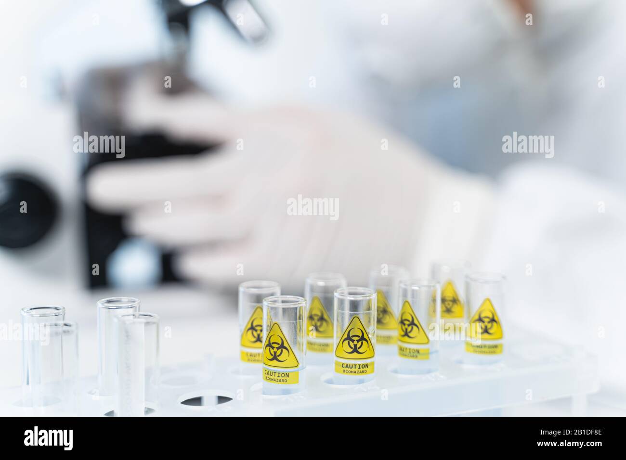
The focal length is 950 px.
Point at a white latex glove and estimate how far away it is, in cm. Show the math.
Position in the image: (279, 173)
Endpoints: (91, 176), (488, 214)
Span in pixels = sqrt((488 - 91)^2 + (214 - 176)^2) = 399 px
Physical span: about 23.5 cm
Depth = focal length * physical span / span in pixels = 950 * 23.5 / 399 = 56.0 cm
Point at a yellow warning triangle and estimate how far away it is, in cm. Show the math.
Position in the image: (279, 350)
Endpoints: (269, 328), (285, 367)
Span in pixels = sqrt((285 - 269)^2 + (367 - 328)^2) = 42 px
Physical span: about 1.5 cm
Depth = focal length * physical span / span in pixels = 950 * 1.5 / 42 = 33.9 cm
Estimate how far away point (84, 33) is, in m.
0.53
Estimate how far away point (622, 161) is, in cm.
61.4
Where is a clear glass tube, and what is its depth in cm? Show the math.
Position in the image: (137, 364)
Endpoints: (136, 415), (138, 313)
Span in pixels = sqrt((138 - 136)^2 + (415 - 313)^2) = 102 px
Physical span: about 3.4 cm
Depth = focal length * physical span / span in pixels = 950 * 3.4 / 102 = 31.7 cm
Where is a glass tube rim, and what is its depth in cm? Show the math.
Position in the image: (137, 316)
Endpoints: (114, 318), (158, 317)
Span in pixels = sqrt((158 - 114)^2 + (318 - 317)^2) = 44 px
Physical span: about 1.5 cm
Depth = focal length * physical span / span in pixels = 950 * 1.5 / 44 = 32.4 cm
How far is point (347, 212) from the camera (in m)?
0.57
